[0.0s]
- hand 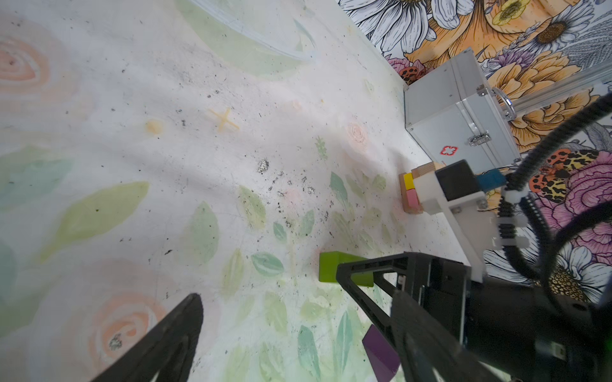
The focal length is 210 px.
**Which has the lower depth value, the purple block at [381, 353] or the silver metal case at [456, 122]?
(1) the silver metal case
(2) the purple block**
2

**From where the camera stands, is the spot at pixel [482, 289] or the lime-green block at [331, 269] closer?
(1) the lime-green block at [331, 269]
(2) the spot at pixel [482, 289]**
2

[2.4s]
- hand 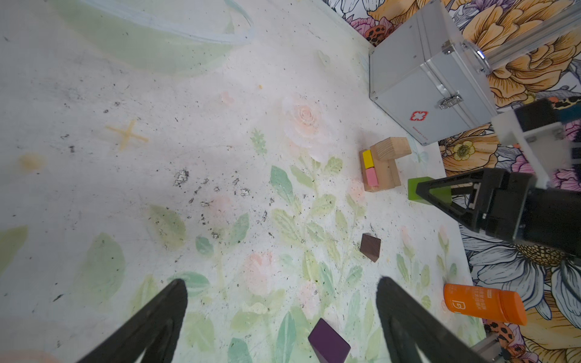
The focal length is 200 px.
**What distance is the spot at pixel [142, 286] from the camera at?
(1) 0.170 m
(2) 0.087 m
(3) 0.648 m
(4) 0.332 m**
1

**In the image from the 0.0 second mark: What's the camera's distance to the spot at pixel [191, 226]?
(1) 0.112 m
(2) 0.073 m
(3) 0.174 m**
3

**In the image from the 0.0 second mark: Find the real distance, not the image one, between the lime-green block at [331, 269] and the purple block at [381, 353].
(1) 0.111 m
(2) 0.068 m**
1

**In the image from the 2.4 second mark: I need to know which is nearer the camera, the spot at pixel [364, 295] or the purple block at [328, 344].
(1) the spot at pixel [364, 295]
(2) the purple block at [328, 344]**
2

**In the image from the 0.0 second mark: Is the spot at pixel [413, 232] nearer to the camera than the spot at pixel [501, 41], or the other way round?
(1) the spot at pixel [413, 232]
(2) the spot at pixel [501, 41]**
1

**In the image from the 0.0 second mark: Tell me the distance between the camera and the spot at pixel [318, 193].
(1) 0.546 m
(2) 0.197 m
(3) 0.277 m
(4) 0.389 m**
3

